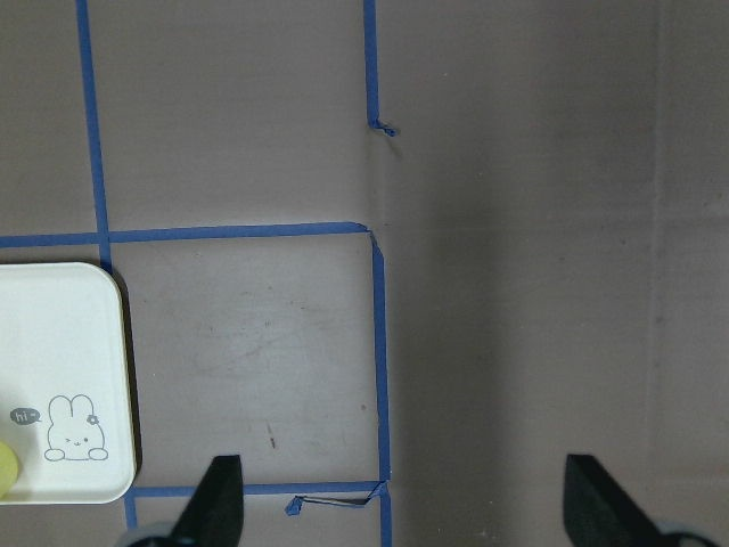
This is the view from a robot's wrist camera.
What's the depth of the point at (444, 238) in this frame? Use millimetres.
I'd say 460 millimetres.

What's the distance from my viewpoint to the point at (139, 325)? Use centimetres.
Roughly 47.5 centimetres.

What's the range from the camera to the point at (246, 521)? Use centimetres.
Maybe 49.7 centimetres.

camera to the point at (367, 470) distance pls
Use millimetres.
Somewhere near 489 millimetres.

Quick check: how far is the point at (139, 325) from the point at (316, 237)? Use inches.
I get 7.0 inches.

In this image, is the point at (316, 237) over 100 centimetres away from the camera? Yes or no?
No.

